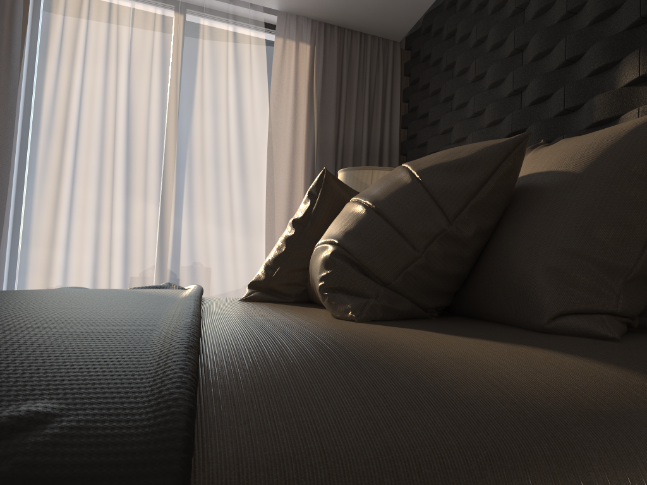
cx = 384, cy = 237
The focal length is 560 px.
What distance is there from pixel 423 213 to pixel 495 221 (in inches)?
6.3

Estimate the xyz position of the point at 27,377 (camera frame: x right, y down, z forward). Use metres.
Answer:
(-0.31, 0.12, 0.49)

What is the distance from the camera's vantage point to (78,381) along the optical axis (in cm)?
49

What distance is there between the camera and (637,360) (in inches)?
30.5

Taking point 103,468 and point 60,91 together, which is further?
point 60,91

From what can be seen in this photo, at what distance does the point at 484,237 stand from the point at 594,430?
0.66 metres

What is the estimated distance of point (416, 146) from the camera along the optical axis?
3.87 metres

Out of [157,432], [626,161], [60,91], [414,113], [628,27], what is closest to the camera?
[157,432]

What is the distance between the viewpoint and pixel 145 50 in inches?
136

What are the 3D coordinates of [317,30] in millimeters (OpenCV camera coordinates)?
(-482, -1487, 4003)

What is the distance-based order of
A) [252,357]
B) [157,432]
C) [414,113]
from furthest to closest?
[414,113], [252,357], [157,432]

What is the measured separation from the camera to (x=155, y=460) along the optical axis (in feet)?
1.34

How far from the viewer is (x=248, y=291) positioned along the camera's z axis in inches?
63.8

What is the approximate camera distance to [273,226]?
12.4 ft

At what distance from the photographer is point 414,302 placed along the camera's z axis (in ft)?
3.83

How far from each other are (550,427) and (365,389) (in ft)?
0.63

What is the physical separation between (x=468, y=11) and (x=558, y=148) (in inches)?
90.5

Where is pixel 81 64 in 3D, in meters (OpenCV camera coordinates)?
(-1.83, -1.04, 3.35)

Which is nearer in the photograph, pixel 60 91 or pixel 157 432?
pixel 157 432

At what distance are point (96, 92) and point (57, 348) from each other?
327cm

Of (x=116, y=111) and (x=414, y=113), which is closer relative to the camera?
(x=116, y=111)

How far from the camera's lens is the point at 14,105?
3.11 m

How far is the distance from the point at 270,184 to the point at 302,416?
338 cm
